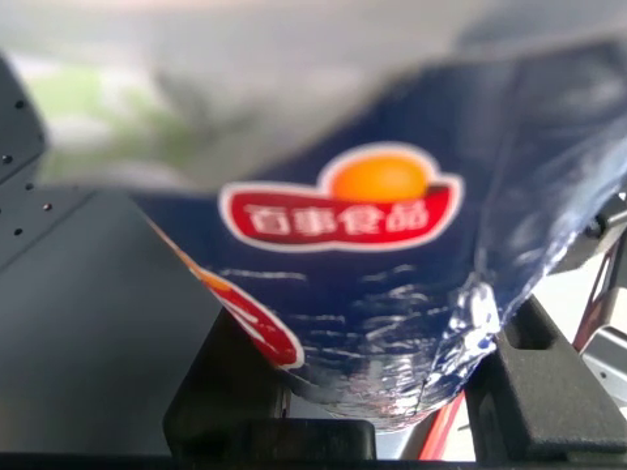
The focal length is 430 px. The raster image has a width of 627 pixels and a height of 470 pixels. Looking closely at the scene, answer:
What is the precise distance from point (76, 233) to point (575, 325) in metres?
0.45

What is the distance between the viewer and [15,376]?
0.26 meters

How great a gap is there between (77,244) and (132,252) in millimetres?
40

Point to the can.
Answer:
(443, 235)

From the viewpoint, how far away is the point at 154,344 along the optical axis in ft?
0.91

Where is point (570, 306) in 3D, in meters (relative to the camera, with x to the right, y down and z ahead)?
(0.262, 0.073, 0.419)

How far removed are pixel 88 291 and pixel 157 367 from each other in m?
0.07

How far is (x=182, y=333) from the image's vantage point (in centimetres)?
28.1

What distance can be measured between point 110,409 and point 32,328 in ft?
0.26

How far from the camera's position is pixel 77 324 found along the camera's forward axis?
11.12 inches

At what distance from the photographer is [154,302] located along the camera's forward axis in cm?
29.3

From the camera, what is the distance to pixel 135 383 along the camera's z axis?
26.3 cm

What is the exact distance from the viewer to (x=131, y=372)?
0.27m

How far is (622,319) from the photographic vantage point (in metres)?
0.37

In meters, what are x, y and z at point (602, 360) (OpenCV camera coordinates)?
(0.266, 0.116, 0.373)
